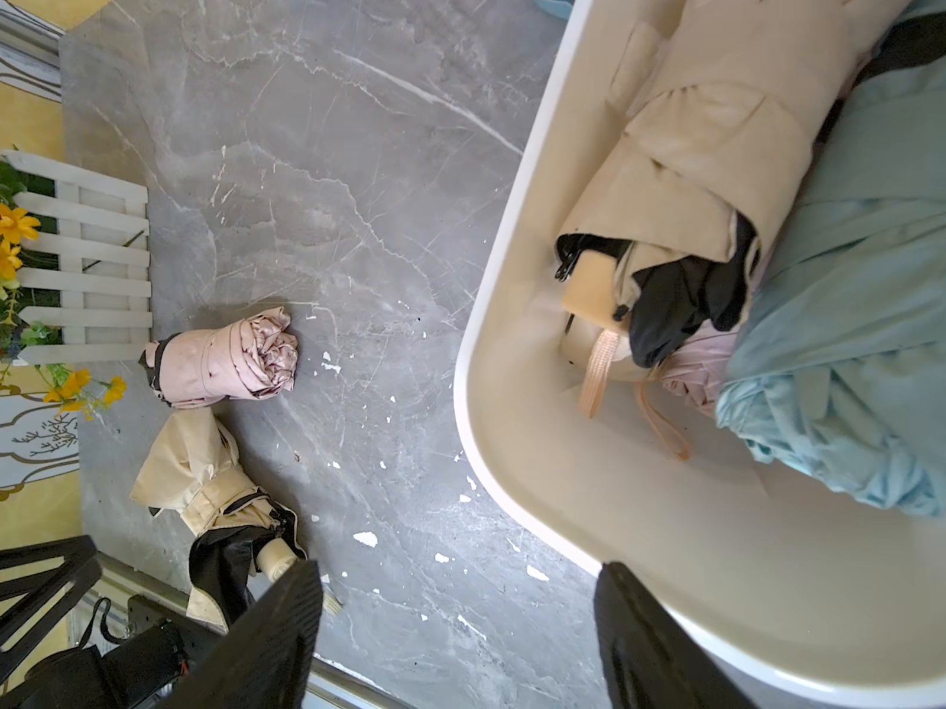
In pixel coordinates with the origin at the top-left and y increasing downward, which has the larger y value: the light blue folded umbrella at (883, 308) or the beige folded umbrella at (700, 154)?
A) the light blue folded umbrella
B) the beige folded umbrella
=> A) the light blue folded umbrella
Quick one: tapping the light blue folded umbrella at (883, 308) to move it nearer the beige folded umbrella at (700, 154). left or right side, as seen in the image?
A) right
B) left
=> A) right
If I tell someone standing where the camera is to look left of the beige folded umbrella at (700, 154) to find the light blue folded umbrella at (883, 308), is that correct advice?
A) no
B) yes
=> A) no
